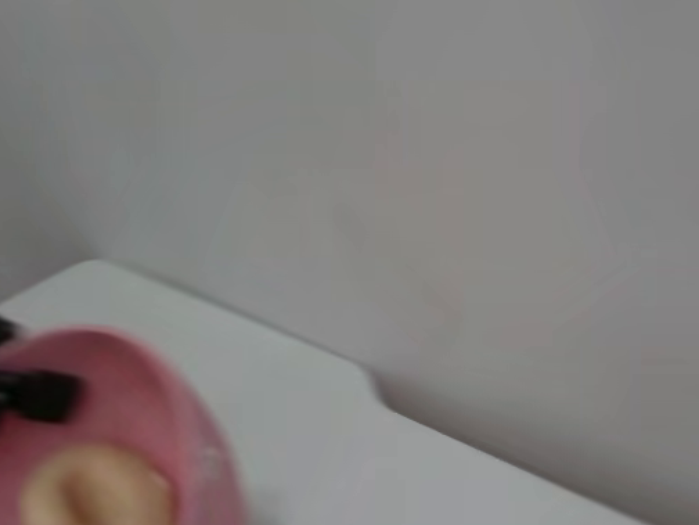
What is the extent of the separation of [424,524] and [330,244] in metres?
0.175

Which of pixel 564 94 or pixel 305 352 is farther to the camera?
pixel 305 352

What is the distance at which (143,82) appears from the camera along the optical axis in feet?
1.834

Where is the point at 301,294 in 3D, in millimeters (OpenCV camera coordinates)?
(-32, 21, 565)

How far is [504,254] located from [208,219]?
24.4cm

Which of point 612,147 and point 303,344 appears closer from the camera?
point 612,147

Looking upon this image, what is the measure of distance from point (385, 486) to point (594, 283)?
160mm

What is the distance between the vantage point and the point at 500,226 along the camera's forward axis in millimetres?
420

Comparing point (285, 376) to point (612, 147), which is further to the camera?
point (285, 376)

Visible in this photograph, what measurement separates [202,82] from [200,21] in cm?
4.0

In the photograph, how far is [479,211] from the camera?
16.69 inches

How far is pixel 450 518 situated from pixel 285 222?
208 mm

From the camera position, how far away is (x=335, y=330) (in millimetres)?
560

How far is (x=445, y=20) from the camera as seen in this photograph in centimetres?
38.1

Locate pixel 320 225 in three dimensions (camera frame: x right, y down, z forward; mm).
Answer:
(-18, -23, 513)

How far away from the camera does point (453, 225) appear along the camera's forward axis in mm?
440

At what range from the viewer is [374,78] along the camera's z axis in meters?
0.426

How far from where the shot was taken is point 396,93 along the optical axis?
42.1cm

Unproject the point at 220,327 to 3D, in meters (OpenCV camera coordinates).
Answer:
(-0.096, 0.049, 0.635)

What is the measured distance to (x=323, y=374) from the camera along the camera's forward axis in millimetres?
561

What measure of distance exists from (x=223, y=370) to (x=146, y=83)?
20.1 centimetres
